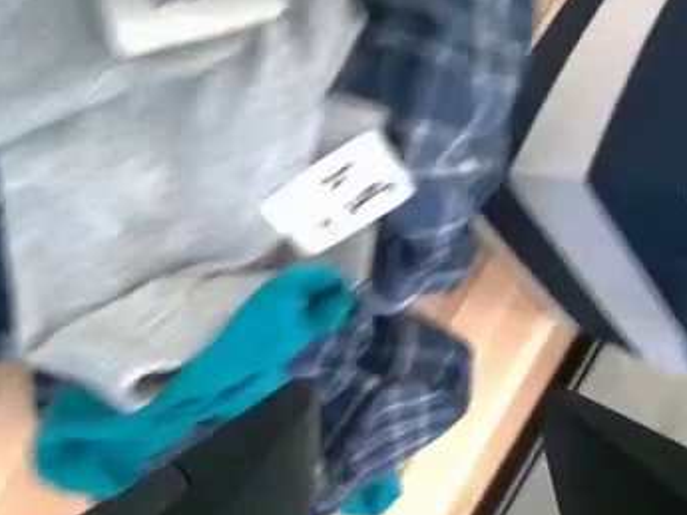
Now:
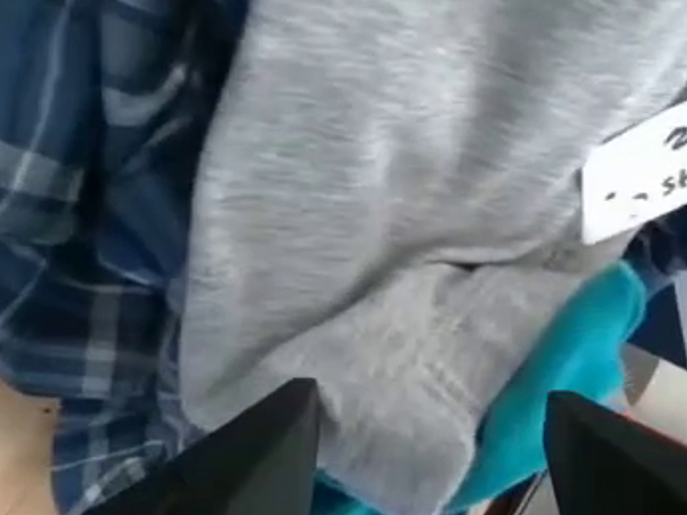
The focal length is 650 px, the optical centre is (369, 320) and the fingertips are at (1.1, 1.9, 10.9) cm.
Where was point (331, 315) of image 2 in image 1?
[103, 305]
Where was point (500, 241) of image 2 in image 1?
[227, 258]
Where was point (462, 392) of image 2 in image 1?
[182, 346]
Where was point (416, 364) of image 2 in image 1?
[161, 330]
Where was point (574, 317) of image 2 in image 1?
[259, 298]
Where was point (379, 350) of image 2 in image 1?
[131, 323]
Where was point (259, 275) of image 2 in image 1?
[48, 288]
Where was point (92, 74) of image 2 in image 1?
out of view
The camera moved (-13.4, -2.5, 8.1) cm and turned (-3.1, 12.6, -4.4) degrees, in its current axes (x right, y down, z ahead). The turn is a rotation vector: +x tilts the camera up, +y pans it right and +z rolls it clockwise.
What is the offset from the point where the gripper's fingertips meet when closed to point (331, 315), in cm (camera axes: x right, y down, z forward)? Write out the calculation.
Match in image 1: (103, 305)
Lens distortion: small
Corrected for the turn = (103, 305) rotated by (3.1, -12.6, 4.4) degrees = (-81, 236)
Parallax in x = -81 - 331 = -412 px
Pixels from centre = -81 - 369 = -450 px
Depth = (focal length * move right - pixels from centre * move ahead) / parallax = (650 * (-13.4) - (-450) * 8.1) / (-412) = (-8710 - (-3645)) / (-412) = -5065 / (-412) = 12.3 cm
Right of the camera = (x - centre x) * depth / focal length = (331 - 369) * 12.3 / 650 = -0.7 cm
Down from the camera = (y - centre y) * depth / focal length = (315 - 320) * 12.3 / 650 = -0.1 cm
From the fingertips = (right, down, depth) - fingertips = (-0.7, -0.1, 12.3) - (1.1, 1.9, 10.9) = (-1.8, -2.0, 1.4) cm
If I closed now, would that point be between the fingertips? no
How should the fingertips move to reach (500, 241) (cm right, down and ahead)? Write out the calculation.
Match in image 1: (227, 258)
Lens distortion: small
Corrected for the turn = (227, 258) rotated by (3.1, -12.6, 4.4) degrees = (73, 199)
Parallax in x = 73 - 500 = -427 px
Pixels from centre = 73 - 369 = -296 px
Depth = (focal length * move right - pixels from centre * move ahead) / parallax = (650 * (-13.4) - (-296) * 8.1) / (-427) = (-8710 - (-2397.6)) / (-427) = -6312.4 / (-427) = 14.8 cm
Right of the camera = (x - centre x) * depth / focal length = (500 - 369) * 14.8 / 650 = 3.0 cm
Down from the camera = (y - centre y) * depth / focal length = (241 - 320) * 14.8 / 650 = -1.8 cm
From the fingertips = (right, down, depth) - fingertips = (3.0, -1.8, 14.8) - (1.1, 1.9, 10.9) = (1.9, -3.7, 3.9) cm
If I closed now, would that point be between the fingertips? no
